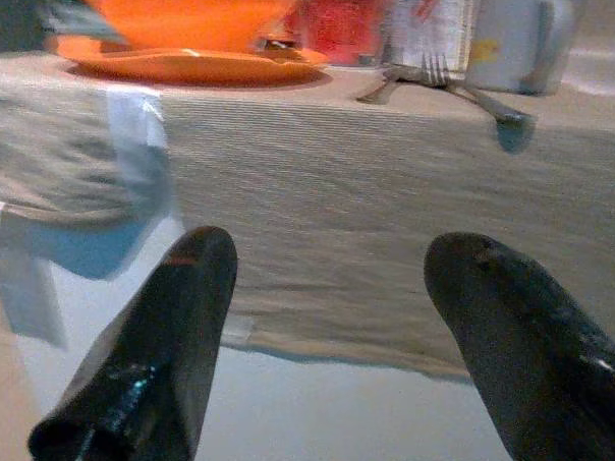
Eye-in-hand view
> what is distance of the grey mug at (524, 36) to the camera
32.4 cm
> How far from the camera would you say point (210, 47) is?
32.8 cm
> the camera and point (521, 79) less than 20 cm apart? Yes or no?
No
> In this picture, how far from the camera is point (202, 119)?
25.6 cm
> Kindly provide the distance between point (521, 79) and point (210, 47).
25.1 cm
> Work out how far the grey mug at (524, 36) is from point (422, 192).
17.7 cm
